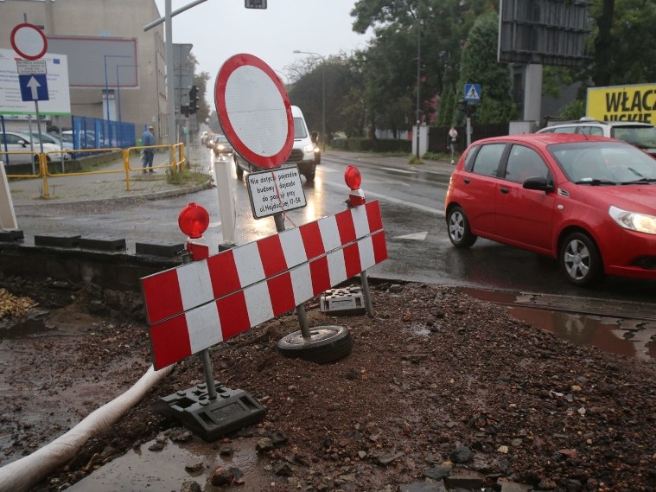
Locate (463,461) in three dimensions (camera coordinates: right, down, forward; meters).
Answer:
(0.68, 1.07, 3.39)

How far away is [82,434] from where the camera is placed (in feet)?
13.0

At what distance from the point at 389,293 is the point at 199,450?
3698 millimetres

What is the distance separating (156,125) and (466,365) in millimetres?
59613

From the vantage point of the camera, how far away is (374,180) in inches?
876

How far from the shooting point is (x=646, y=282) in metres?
7.72

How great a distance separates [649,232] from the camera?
681cm

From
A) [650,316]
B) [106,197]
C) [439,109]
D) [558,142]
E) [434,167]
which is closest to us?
[650,316]

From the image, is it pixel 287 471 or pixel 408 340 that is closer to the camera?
pixel 287 471

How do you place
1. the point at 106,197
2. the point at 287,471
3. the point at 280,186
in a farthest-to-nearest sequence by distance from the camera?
the point at 106,197
the point at 280,186
the point at 287,471

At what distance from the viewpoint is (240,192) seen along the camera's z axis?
754 inches

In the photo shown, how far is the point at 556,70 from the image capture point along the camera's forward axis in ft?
142

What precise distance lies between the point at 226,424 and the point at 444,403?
1286mm

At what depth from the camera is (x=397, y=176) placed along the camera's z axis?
2456cm

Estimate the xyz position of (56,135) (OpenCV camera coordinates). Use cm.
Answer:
(-1400, -571, 3527)

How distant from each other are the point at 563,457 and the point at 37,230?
996 cm

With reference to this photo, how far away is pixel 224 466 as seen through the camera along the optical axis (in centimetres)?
342

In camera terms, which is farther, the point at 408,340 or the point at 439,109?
the point at 439,109

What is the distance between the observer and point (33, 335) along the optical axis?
700cm

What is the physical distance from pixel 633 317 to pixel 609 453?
3178 mm

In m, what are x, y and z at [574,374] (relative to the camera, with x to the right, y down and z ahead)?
(1.61, 0.84, 4.43)

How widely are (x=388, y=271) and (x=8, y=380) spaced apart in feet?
13.8

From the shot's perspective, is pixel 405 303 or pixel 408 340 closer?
pixel 408 340
